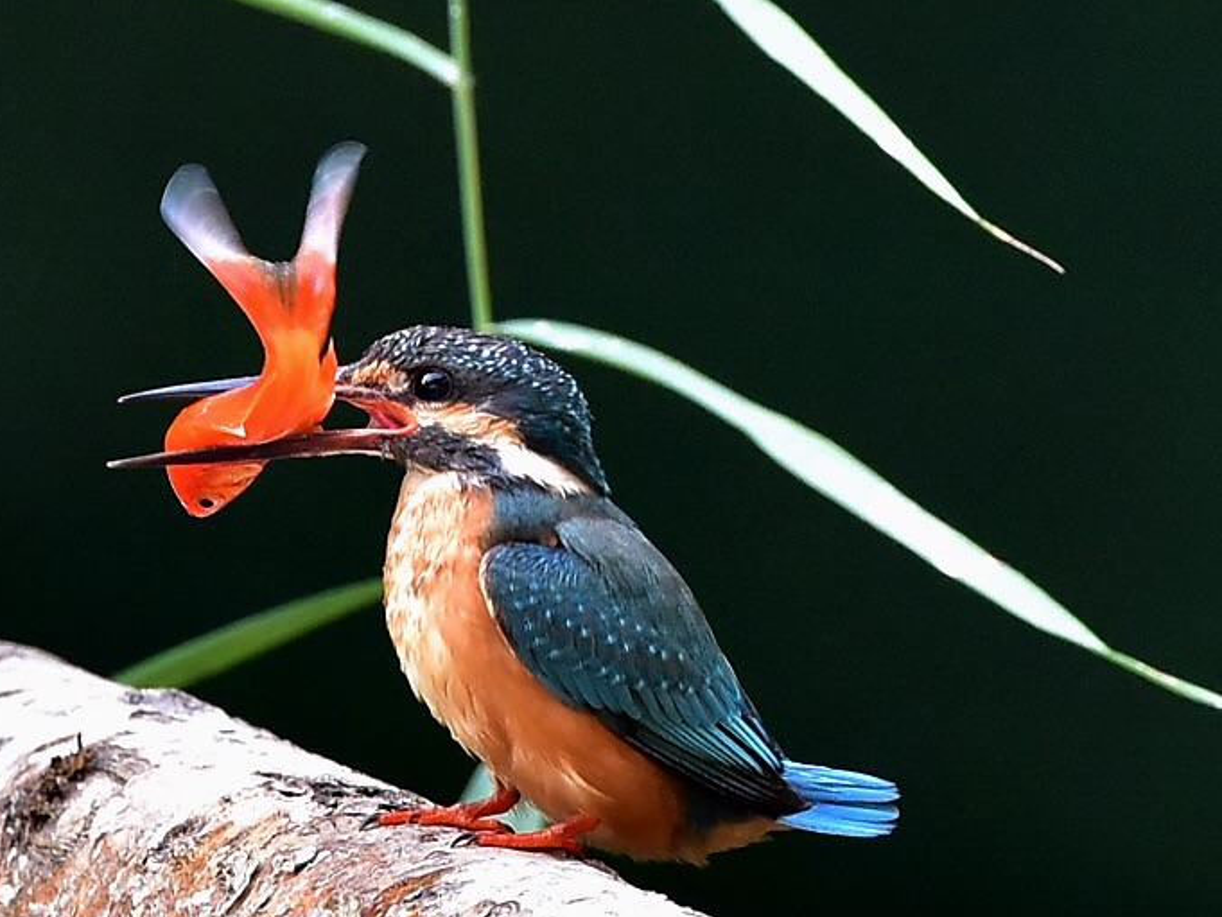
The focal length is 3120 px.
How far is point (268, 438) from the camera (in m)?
0.442
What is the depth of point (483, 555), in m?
0.439
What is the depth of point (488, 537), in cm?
44.1
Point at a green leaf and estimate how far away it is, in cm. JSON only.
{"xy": [756, 26], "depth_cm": 44.4}
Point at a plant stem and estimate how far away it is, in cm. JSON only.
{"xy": [463, 70], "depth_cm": 50.9}
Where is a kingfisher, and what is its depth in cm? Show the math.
Pixel: (549, 620)
Endpoints: (352, 366), (738, 846)
Apparent size = √((738 − 352)² + (846 − 366)²) = 616 px
True size ≈ 8.7 cm
Depth = focal length × true size ÷ apparent size = 3120 × 8.7 ÷ 616 = 44.1 cm
